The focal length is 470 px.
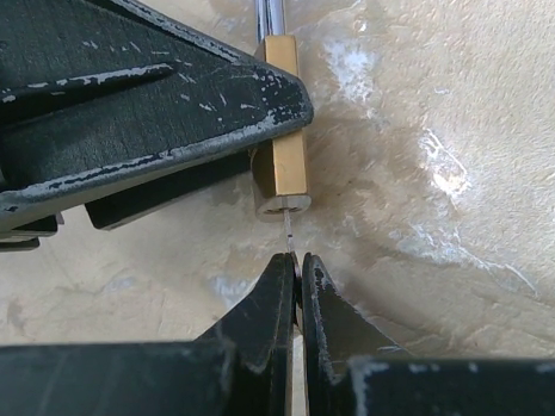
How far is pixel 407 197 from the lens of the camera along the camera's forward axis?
0.511 feet

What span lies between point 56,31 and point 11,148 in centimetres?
2.9

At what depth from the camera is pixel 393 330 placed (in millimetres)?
151

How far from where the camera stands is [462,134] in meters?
0.149

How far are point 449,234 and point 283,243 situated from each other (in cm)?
6.3

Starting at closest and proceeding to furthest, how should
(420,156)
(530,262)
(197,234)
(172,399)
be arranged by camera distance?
(172,399) < (530,262) < (420,156) < (197,234)

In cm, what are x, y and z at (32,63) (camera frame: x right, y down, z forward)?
(-5.6, -3.3, 11.0)

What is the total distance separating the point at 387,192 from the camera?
6.31 inches

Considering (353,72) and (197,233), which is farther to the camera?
(197,233)

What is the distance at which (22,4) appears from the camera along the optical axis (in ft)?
0.364

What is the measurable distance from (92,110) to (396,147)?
9.8 cm

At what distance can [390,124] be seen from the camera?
16.3cm

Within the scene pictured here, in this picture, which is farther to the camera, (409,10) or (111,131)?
(409,10)

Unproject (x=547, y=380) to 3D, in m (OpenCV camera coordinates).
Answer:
(0.019, 0.012, 0.031)

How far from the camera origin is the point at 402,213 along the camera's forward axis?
156 millimetres

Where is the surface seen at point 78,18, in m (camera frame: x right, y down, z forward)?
(-0.047, -0.045, 0.113)

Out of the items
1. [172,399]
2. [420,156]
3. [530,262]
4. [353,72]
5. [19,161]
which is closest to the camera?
[172,399]

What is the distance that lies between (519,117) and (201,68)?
0.096m

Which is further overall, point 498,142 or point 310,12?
point 310,12

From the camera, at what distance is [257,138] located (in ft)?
0.390

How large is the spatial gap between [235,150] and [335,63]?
3.13 inches

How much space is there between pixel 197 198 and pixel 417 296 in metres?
0.107

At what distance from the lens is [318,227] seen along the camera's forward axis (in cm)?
17.4
